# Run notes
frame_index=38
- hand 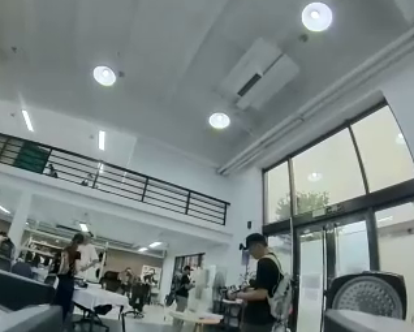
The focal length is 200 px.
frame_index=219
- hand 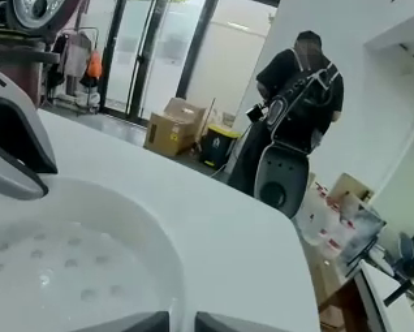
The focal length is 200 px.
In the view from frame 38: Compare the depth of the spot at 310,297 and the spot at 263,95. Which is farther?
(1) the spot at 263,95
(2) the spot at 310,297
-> 1
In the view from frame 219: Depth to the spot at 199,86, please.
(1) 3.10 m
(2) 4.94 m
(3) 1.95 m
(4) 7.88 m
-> 1
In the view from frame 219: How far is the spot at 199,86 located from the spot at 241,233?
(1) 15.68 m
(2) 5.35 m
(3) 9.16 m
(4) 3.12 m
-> 4
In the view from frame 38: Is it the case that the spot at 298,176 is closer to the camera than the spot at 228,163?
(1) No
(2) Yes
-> 2
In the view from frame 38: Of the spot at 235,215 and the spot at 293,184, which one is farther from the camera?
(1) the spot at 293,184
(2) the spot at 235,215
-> 2
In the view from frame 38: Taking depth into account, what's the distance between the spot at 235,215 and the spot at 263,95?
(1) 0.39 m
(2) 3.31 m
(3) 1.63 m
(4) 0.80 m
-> 2
